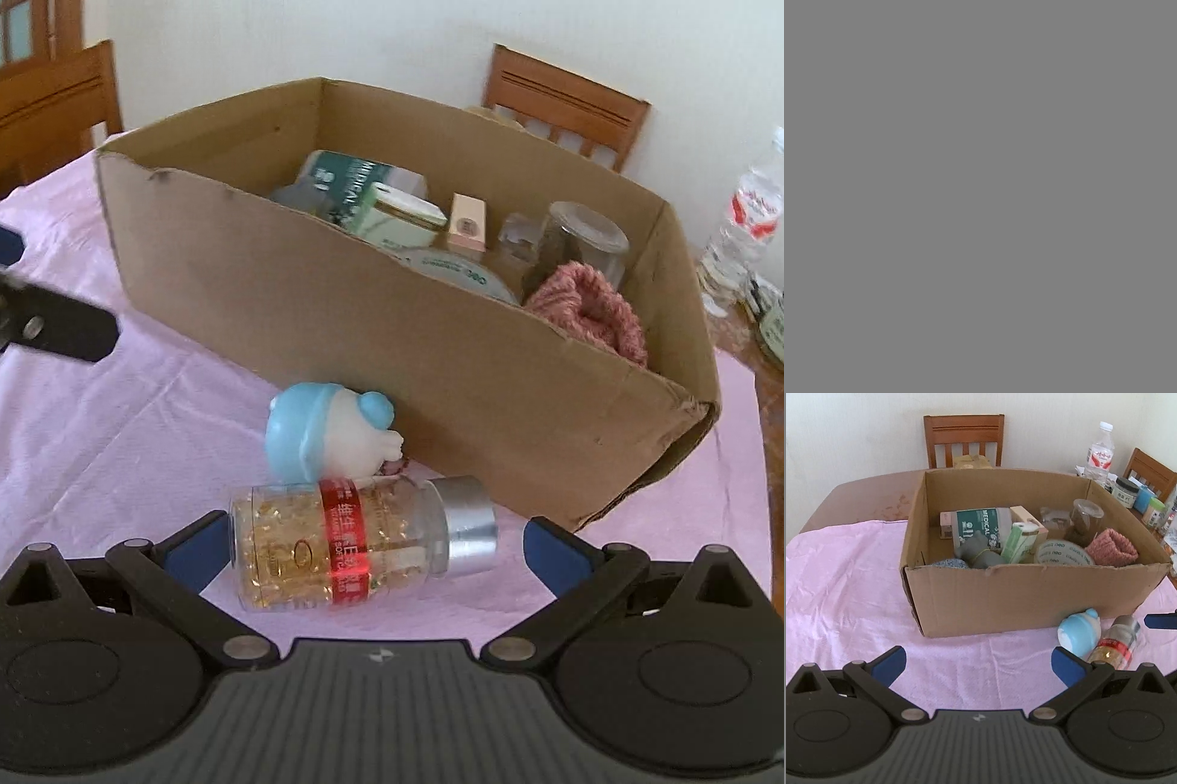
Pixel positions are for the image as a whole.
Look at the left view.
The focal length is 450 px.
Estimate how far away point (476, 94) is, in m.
0.891
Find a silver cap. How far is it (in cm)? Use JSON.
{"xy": [466, 525], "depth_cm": 14.8}
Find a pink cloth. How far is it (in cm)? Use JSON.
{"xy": [94, 459], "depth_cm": 18.0}
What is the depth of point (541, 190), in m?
0.276
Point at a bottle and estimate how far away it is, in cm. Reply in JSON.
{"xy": [360, 546], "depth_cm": 13.6}
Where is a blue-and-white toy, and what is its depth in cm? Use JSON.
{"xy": [330, 431], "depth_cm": 16.1}
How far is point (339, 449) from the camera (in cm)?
16.2
